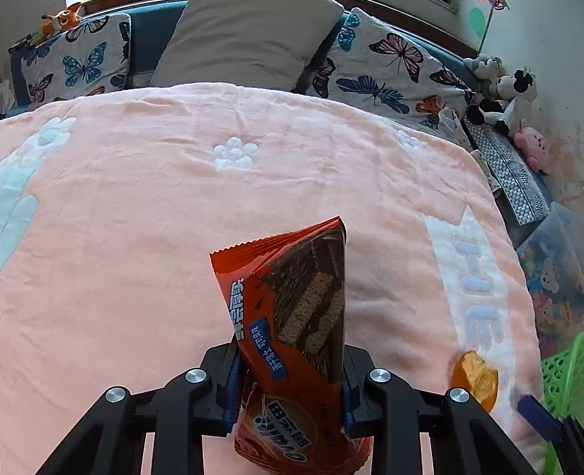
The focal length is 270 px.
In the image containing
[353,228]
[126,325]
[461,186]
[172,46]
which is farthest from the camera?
[172,46]

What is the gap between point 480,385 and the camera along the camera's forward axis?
0.433ft

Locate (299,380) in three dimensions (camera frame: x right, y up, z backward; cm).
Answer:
(0.3, -4.4, -7.6)

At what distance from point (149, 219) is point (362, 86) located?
2.839 ft

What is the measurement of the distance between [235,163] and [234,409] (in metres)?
0.197

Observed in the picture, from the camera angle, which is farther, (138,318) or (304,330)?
(138,318)

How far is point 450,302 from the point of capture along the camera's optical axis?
19.0 centimetres

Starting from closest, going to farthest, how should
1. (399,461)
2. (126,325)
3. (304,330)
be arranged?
(399,461), (304,330), (126,325)

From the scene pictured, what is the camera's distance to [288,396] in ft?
0.248

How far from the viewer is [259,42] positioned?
2.259 ft

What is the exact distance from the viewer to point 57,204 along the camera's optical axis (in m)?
0.171

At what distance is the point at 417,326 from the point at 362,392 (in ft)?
0.409

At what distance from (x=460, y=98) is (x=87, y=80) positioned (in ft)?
4.648

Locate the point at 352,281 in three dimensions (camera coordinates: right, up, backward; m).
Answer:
(0.042, -0.030, -0.182)

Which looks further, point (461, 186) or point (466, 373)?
point (461, 186)

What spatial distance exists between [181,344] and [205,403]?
0.086 m

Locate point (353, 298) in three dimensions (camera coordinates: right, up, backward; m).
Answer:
(0.041, -0.040, -0.175)

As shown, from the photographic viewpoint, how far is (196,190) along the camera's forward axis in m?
0.201

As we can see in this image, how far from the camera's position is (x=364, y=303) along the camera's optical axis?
175 mm

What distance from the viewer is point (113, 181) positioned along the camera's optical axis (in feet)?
0.632

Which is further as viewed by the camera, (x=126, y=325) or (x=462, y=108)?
(x=462, y=108)

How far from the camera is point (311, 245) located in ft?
0.292

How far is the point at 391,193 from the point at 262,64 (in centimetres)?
72.3
